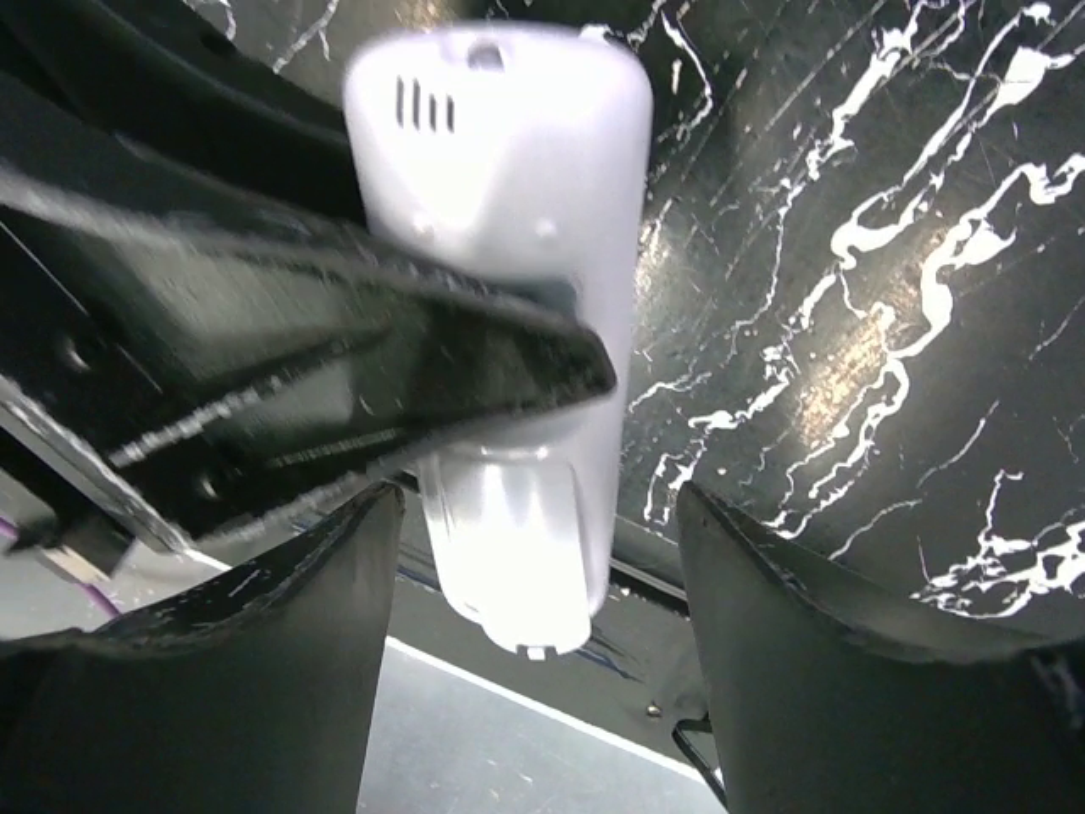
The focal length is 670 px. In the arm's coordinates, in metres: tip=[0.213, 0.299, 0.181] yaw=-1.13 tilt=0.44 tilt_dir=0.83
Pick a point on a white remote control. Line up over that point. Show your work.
White remote control: pixel (502, 134)
Going straight down, the gripper lands at: (541, 500)
Gap right in the picture ≈ 0.000 m
Gap up in the picture ≈ 0.078 m
Picture right, in the arm's axes = (cos(yaw), sin(yaw)) = (cos(-1.13), sin(-1.13)) = (0.427, -0.904)
Picture up, in the arm's axes = (-sin(yaw), cos(yaw)) = (0.904, 0.427)
Move = gap right × picture right + gap up × picture up = 0.000 × (0.427, -0.904) + 0.078 × (0.904, 0.427) = (0.071, 0.033) m
Target = tip + move = (0.213, 0.299) + (0.071, 0.033) = (0.284, 0.332) m
Length of the move = √(0.071² + 0.033²) = 0.078 m
Lined up already (within 0.02 m)? 0.078 ≥ 0.02, so no
